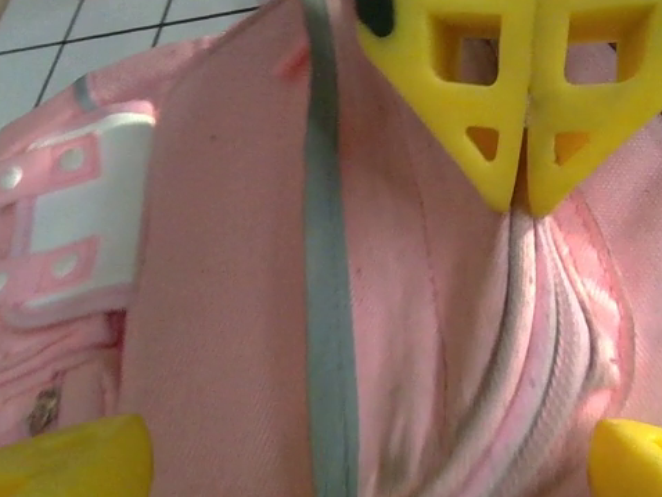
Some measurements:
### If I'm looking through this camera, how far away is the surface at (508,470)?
9.3cm.

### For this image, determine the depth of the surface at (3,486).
7.3cm.

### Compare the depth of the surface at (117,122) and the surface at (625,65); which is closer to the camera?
The surface at (625,65).

